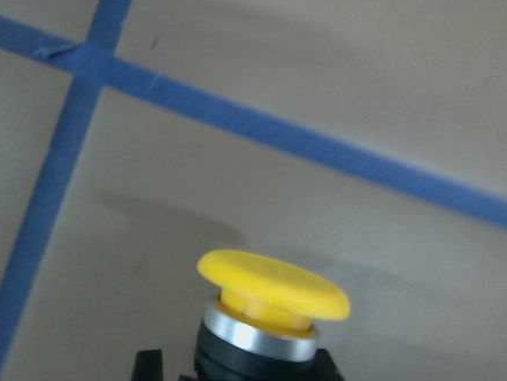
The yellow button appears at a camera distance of 128 millimeters.
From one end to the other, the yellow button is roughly 37 millimeters.
